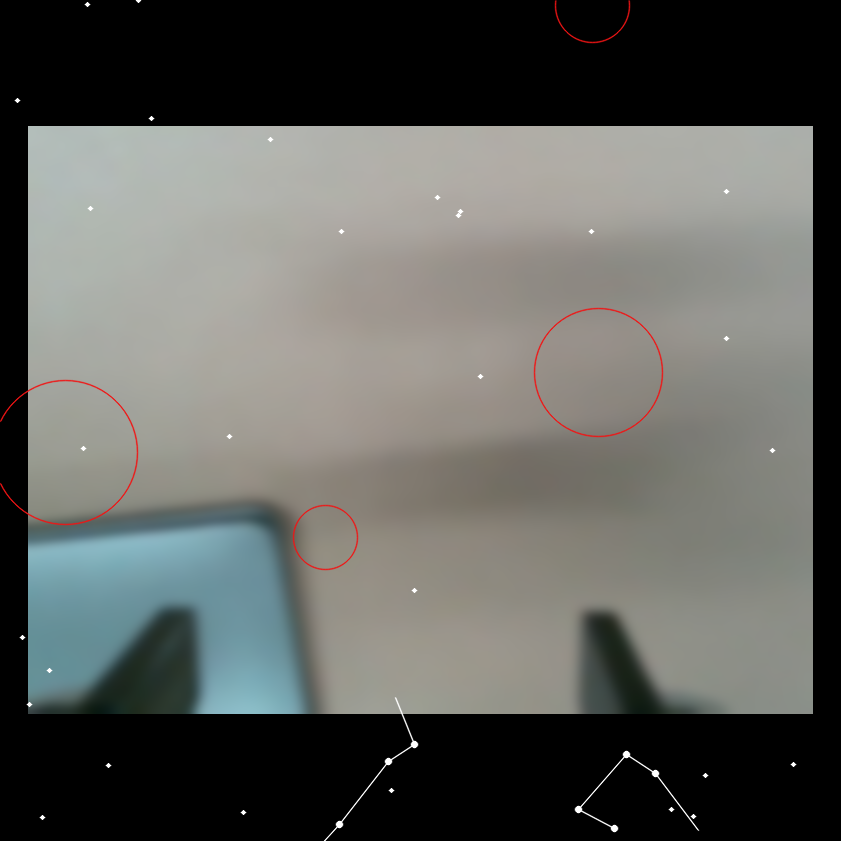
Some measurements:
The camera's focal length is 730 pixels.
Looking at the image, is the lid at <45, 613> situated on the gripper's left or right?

Left, as far as I can tell.

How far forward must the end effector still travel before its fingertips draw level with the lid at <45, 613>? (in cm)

12.0 centimeters.

